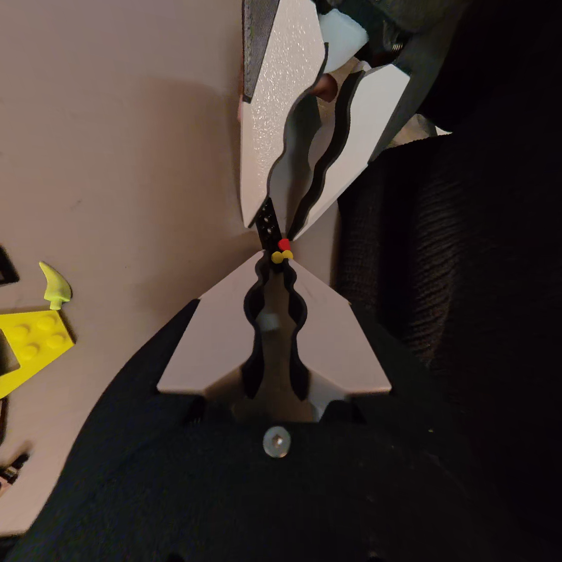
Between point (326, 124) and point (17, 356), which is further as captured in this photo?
point (326, 124)

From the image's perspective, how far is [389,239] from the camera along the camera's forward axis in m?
0.183

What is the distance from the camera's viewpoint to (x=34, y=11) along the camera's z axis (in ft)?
0.372

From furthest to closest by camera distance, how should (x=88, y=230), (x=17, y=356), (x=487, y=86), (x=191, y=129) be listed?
1. (x=487, y=86)
2. (x=191, y=129)
3. (x=88, y=230)
4. (x=17, y=356)

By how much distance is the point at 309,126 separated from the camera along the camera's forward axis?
207 millimetres

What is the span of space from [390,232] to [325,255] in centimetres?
5.3

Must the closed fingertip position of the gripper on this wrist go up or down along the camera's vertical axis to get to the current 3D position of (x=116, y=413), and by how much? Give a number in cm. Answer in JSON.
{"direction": "down", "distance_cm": 4.7}

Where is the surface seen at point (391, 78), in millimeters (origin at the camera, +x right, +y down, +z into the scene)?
(53, -97, 113)

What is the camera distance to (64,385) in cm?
9.5

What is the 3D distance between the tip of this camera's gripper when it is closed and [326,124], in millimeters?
155

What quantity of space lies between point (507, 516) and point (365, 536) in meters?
0.174

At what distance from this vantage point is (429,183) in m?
0.181

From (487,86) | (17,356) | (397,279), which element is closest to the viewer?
(17,356)

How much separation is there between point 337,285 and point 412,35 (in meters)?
0.139

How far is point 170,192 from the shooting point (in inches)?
5.22

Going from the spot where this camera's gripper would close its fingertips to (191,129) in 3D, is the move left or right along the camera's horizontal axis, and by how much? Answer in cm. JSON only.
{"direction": "left", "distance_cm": 5.6}

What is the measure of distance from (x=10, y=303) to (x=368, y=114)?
178 mm

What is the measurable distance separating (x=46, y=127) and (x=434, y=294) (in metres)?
0.230

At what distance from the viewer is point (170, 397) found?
2.46 inches

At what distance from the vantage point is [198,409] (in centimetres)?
6.1

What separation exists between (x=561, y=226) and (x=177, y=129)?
8.78 inches

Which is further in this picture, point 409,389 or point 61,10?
point 61,10

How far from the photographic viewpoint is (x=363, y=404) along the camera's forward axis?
61mm

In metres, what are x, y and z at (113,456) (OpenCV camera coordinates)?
(-0.036, 0.038, 0.051)

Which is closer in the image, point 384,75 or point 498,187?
point 384,75

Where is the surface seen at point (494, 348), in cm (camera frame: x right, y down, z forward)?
(12.7, 4.0, 14.0)

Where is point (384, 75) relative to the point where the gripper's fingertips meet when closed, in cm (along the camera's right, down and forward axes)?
(4.9, -8.3, -4.1)
